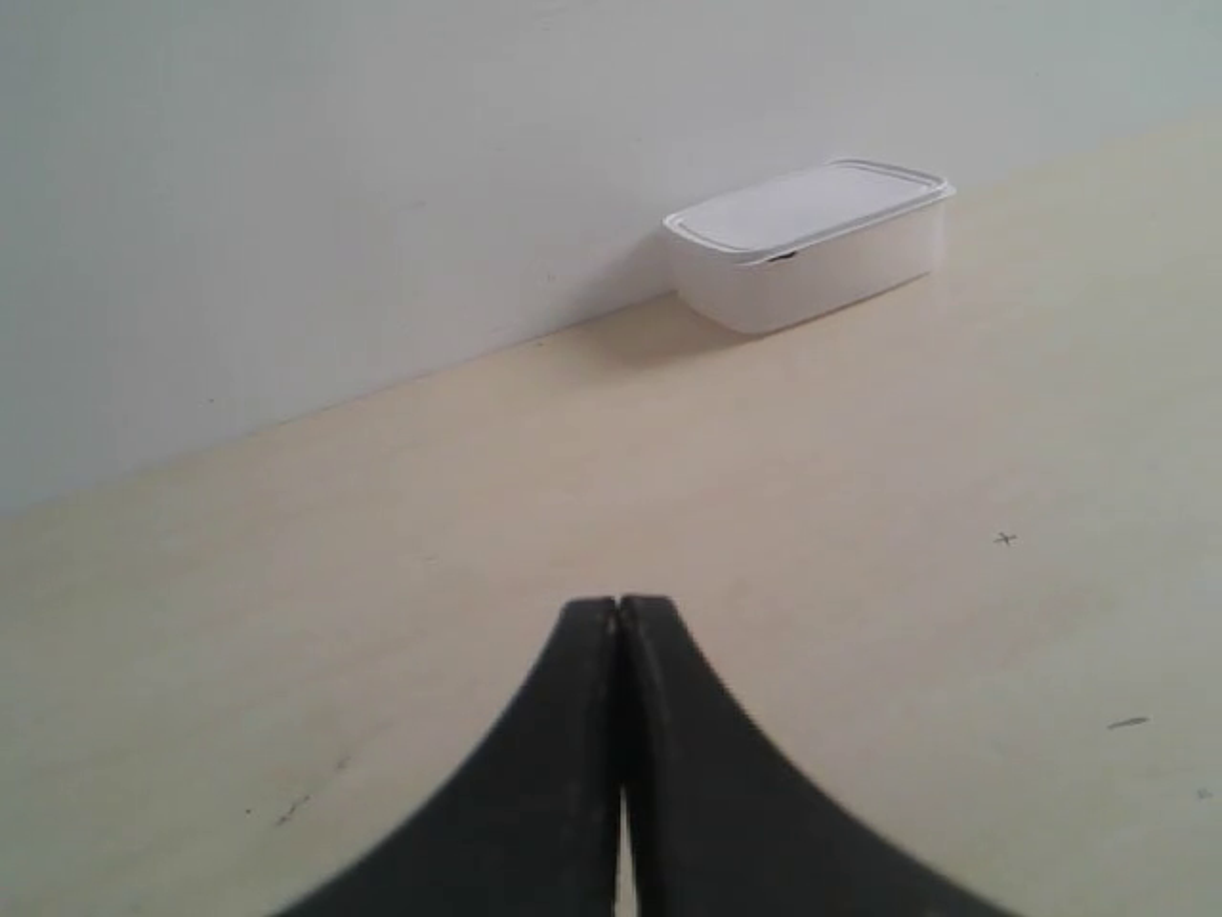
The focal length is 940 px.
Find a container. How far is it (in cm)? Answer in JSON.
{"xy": [770, 256], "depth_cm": 61.2}
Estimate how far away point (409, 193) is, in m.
0.634
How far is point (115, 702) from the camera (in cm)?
43.6
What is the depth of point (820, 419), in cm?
53.3
